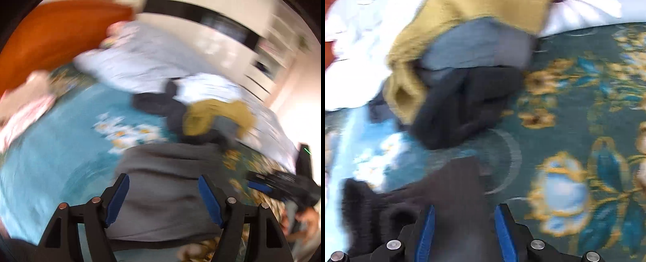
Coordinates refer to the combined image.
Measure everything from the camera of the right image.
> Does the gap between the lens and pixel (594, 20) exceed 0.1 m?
Yes
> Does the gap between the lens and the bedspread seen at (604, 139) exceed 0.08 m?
Yes
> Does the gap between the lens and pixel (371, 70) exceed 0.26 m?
Yes
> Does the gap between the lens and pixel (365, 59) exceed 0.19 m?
Yes
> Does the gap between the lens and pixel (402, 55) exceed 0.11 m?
Yes
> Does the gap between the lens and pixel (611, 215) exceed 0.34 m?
No
